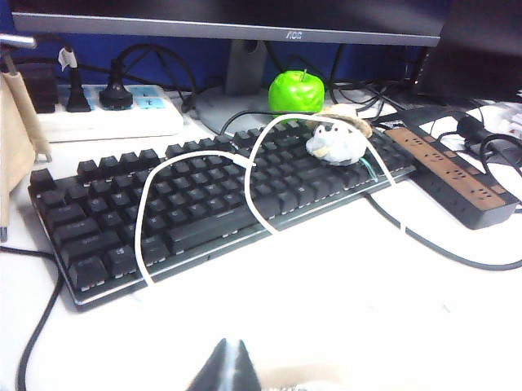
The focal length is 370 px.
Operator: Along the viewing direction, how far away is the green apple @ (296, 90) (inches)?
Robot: About 20.0 in.
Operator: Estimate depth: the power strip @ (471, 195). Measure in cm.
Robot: About 44.8 cm.
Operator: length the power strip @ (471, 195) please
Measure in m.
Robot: About 0.198 m.
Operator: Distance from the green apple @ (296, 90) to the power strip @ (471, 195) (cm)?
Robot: About 25.9 cm.
